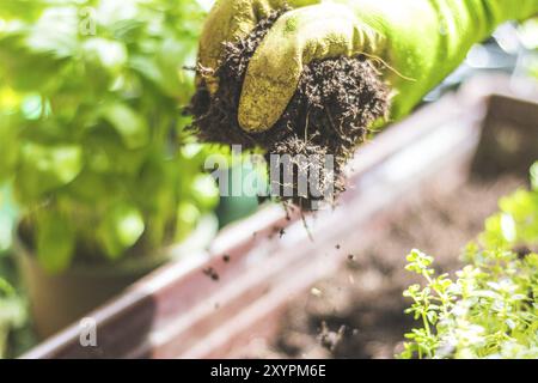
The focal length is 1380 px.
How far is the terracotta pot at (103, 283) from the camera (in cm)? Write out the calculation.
Opposite edges: (13, 238), (215, 233)
True span ≈ 15.8 cm
Apparent span = √((215 - 13)² + (238 - 233)²) = 202 px
Distance = focal length × true span / apparent span = 1380 × 15.8 / 202 = 107.9 cm
